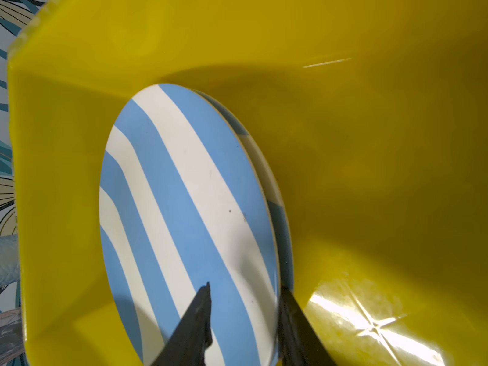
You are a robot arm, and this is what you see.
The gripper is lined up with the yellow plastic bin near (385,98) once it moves 7.1 cm right and 7.5 cm up.
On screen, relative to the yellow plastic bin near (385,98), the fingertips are lower.
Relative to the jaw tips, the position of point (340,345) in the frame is lower.
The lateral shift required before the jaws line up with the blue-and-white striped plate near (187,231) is 3.3 cm left.
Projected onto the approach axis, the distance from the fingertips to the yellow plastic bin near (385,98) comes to 4.4 cm.
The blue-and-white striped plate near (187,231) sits 13.3 cm from the camera.
